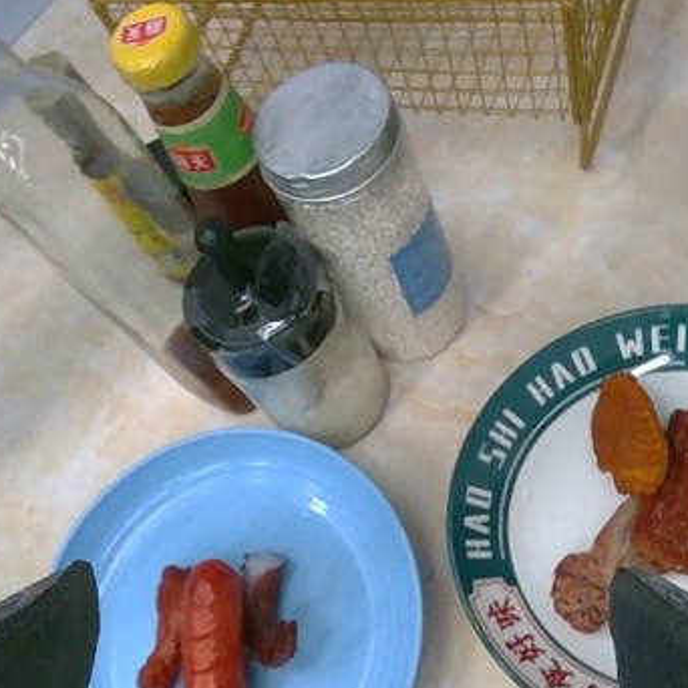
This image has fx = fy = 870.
Pushing the gold cap at column 157, row 39 from its right side in the image, would it travel toward the middle or the edge of the photo?
the edge
If x runs from the photo's left edge rightward, is the silver-lidded jar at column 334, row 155's x minus the gold cap at column 157, row 39's x negative?
no
